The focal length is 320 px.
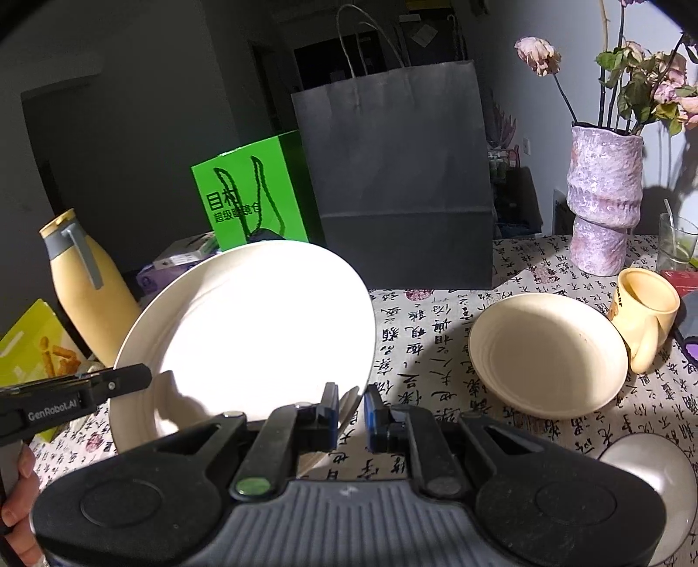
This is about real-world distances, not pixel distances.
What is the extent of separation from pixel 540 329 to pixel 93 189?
372.3 cm

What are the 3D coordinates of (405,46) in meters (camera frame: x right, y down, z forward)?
(0.488, -2.405, 2.123)

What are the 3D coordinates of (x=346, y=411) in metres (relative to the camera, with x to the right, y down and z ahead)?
(-0.002, 0.042, 0.137)

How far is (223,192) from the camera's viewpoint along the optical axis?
489 millimetres

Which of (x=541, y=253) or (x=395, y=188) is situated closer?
(x=395, y=188)

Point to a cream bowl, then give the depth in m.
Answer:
[547,353], 0.344 m

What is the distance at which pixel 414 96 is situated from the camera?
0.341 metres

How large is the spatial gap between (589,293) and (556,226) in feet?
3.687

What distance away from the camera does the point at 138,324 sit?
0.206m

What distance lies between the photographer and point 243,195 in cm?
48.7

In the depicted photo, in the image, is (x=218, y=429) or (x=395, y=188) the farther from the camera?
(x=395, y=188)

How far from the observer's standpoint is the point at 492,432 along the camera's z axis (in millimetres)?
77

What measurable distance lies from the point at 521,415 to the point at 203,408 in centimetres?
29.6

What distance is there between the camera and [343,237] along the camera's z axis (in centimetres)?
50.1

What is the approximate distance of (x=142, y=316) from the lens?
209 mm

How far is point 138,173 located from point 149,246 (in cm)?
78.3

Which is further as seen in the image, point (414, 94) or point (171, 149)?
point (171, 149)

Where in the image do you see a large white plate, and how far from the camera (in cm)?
[262, 332], 20.9 cm

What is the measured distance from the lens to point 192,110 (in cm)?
216.0
